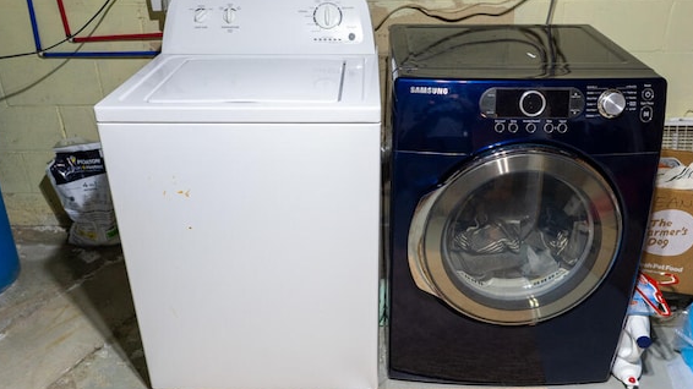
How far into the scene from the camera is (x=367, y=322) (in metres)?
1.52

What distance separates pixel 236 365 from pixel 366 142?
736 mm

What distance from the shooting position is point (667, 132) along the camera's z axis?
212 centimetres

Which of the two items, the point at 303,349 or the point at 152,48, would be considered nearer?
the point at 303,349

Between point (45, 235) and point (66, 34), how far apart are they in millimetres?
835

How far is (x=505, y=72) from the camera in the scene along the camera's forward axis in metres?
1.36

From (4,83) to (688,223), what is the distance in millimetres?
2379

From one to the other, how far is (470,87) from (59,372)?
4.64ft

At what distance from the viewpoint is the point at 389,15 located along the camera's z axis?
204 centimetres

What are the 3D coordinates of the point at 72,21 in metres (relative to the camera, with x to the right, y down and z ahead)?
(-0.95, -0.60, 2.10)

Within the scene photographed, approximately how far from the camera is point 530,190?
1418mm

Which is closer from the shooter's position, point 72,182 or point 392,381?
point 392,381

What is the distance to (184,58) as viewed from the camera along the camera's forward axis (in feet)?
5.71

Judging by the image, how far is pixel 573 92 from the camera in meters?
1.31

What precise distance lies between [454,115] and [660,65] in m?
1.18

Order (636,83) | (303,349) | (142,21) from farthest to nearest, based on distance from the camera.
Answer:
(142,21), (303,349), (636,83)

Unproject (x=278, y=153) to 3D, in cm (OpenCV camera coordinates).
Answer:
(-15, -9, 131)

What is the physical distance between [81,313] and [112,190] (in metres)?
0.83

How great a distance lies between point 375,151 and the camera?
4.26 feet

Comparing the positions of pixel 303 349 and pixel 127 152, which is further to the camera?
pixel 303 349

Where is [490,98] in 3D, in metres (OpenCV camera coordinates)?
(0.32, -0.21, 1.31)

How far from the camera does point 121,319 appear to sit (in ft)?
6.43

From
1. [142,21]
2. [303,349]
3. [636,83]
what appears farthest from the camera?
[142,21]
